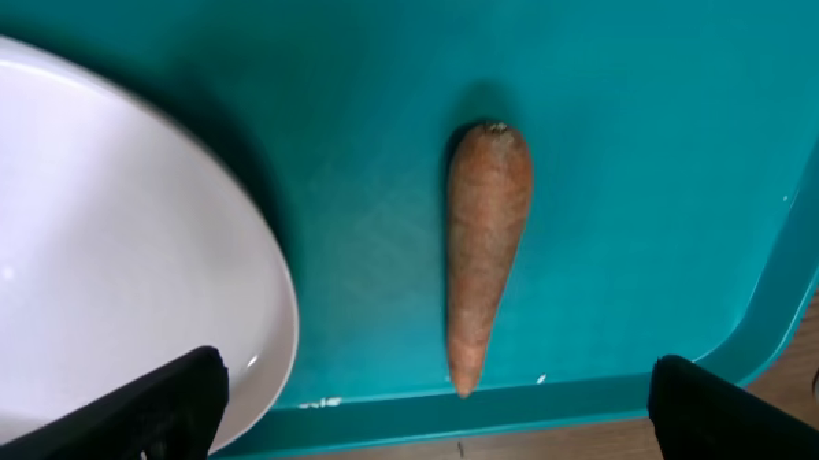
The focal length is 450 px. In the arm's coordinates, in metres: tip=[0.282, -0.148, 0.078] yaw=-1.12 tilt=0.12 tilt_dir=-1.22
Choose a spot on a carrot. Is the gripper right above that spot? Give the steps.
Carrot: pixel (490, 164)
Spot straight below the gripper: (412, 206)
Gap right in the picture ≈ 0.023 m
Gap up in the picture ≈ 0.024 m
Picture right, in the arm's axes = (cos(yaw), sin(yaw)) = (cos(-1.12), sin(-1.12)) = (0.436, -0.900)
Picture up, in the arm's axes = (-sin(yaw), cos(yaw)) = (0.900, 0.436)
Move = gap right × picture right + gap up × picture up = 0.023 × (0.436, -0.900) + 0.024 × (0.900, 0.436) = (0.032, -0.010) m
Target = tip + move = (0.282, -0.148) + (0.032, -0.010) = (0.314, -0.158) m
Distance to move = √(0.032² + (-0.010)²) = 0.034 m
Lined up (within 0.02 m)? 0.034 ≥ 0.02, so no
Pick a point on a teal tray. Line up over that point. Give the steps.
Teal tray: pixel (677, 81)
Spot straight below the gripper: (412, 206)
Gap right in the picture ≈ 0.095 m
Gap up in the picture ≈ 0.046 m
Picture right, in the arm's axes = (cos(yaw), sin(yaw)) = (cos(-1.12), sin(-1.12)) = (0.436, -0.900)
Picture up, in the arm's axes = (-sin(yaw), cos(yaw)) = (0.900, 0.436)
Move = gap right × picture right + gap up × picture up = 0.095 × (0.436, -0.900) + 0.046 × (0.900, 0.436) = (0.083, -0.065) m
Target = tip + move = (0.282, -0.148) + (0.083, -0.065) = (0.365, -0.213) m
Distance to move = √(0.083² + (-0.065)²) = 0.105 m
Already lined up (within 0.02 m)? 0.105 ≥ 0.02, so no
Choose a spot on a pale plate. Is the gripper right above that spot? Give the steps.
Pale plate: pixel (144, 274)
Spot straight below the gripper: (412, 206)
Gap right in the picture ≈ -0.100 m
Gap up in the picture ≈ -0.021 m
Picture right, in the arm's axes = (cos(yaw), sin(yaw)) = (cos(-1.12), sin(-1.12)) = (0.436, -0.900)
Picture up, in the arm's axes = (-sin(yaw), cos(yaw)) = (0.900, 0.436)
Move = gap right × picture right + gap up × picture up = -0.100 × (0.436, -0.900) + (-0.021) × (0.900, 0.436) = (-0.062, 0.081) m
Target = tip + move = (0.282, -0.148) + (-0.062, 0.081) = (0.220, -0.067) m
Distance to move = √((-0.062)² + 0.081²) = 0.102 m
Lined up (within 0.02 m)? 0.102 ≥ 0.02, so no
